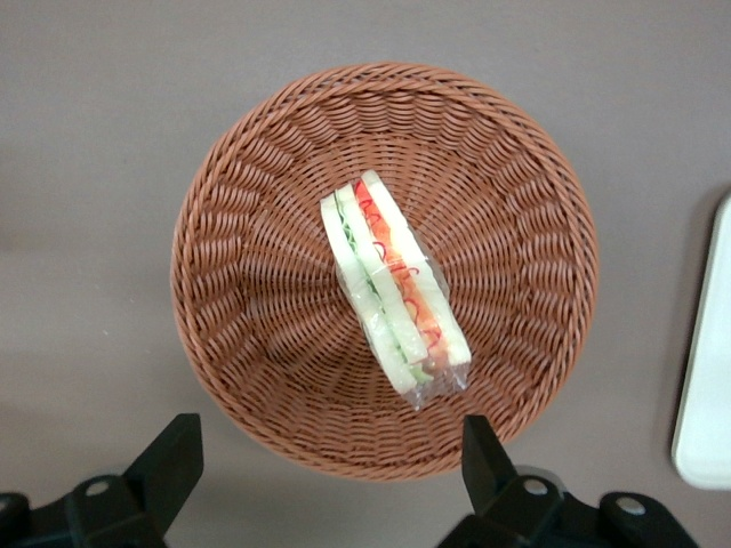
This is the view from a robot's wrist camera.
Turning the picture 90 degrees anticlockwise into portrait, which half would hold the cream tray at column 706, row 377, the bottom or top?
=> Top.
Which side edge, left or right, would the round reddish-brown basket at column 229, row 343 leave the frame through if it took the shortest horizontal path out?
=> Left.
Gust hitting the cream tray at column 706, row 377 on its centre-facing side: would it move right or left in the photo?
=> Right.
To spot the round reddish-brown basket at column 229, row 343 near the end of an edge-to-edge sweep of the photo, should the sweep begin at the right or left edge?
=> Right.
